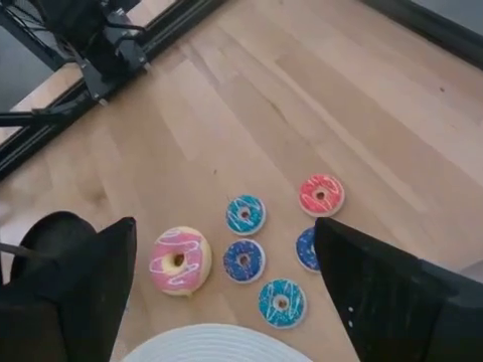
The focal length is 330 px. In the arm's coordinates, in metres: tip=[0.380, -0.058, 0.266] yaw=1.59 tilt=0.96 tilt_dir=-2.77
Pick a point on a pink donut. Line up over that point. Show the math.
Pink donut: at (179, 260)
Going straight down, the gripper lands at: (332, 321)
Gap right in the image ≈ -0.165 m
Gap up in the image ≈ 0.076 m
Image right, in the arm's axes = (cos(yaw), sin(yaw)) = (cos(1.59), sin(1.59)) = (-0.019, 1.000)
Image up, in the arm's axes = (-sin(yaw), cos(yaw)) = (-1.000, -0.019)
Move = gap right × image right + gap up × image up = -0.165 × (-0.019, 1.000) + 0.076 × (-1.000, -0.019) = (-0.073, -0.166) m
Goal = tip + move = (0.380, -0.058) + (-0.073, -0.166) = (0.307, -0.224) m
Length of the move = √((-0.073)² + (-0.166)²) = 0.181 m
Lined up already (within 0.02 m)? 0.181 ≥ 0.02, so no
